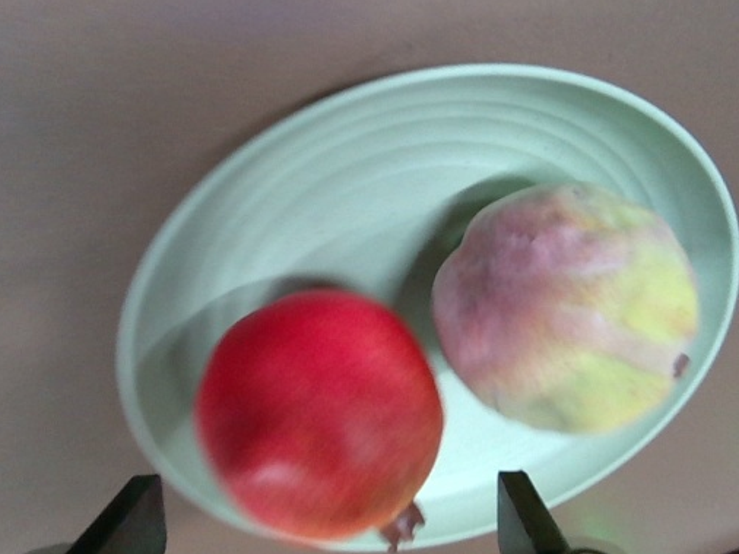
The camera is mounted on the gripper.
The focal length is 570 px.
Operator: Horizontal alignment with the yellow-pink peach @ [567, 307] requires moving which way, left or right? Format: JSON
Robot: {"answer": "right"}
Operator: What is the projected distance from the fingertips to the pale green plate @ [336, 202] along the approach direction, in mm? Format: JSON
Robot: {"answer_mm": 31}
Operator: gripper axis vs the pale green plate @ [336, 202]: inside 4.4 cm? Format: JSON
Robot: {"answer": false}
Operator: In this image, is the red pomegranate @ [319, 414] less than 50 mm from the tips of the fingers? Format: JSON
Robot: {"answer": true}
